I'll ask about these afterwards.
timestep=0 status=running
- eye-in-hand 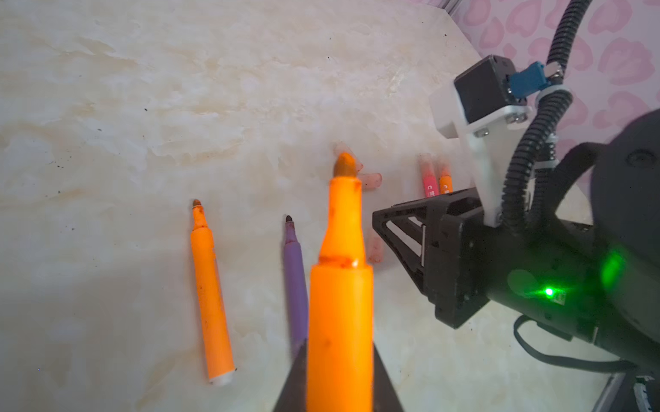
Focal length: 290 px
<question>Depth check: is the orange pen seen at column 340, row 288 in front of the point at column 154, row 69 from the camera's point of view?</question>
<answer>yes</answer>
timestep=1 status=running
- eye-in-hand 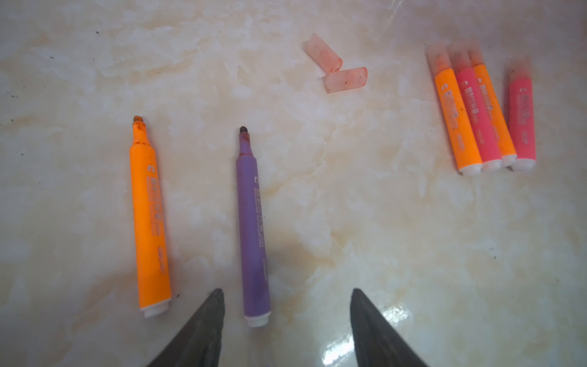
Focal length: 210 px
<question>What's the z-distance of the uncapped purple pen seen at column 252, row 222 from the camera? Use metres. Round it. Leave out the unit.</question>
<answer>0.13</answer>
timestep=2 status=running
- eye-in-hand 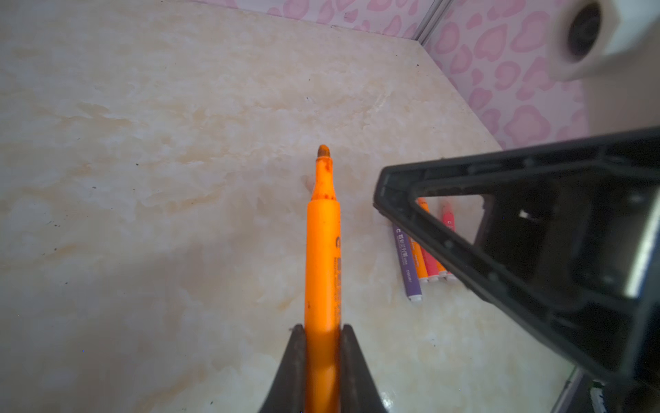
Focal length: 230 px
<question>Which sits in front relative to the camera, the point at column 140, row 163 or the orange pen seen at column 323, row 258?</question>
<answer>orange pen seen at column 323, row 258</answer>
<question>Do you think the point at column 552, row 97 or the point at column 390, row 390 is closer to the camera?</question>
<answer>point at column 390, row 390</answer>
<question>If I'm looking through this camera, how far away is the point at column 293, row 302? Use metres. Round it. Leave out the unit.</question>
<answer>0.23</answer>
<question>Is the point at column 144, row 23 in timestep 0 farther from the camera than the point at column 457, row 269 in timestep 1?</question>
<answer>yes</answer>
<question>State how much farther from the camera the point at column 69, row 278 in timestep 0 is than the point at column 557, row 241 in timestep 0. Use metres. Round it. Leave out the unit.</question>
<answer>0.04</answer>
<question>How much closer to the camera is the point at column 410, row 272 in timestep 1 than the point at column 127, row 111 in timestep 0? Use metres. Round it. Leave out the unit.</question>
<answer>0.10</answer>
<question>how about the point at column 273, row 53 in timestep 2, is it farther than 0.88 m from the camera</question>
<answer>no</answer>
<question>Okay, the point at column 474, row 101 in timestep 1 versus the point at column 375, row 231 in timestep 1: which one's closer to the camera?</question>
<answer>point at column 375, row 231 in timestep 1</answer>
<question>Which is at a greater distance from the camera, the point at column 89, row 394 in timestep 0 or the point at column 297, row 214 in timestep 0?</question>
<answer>point at column 297, row 214 in timestep 0</answer>
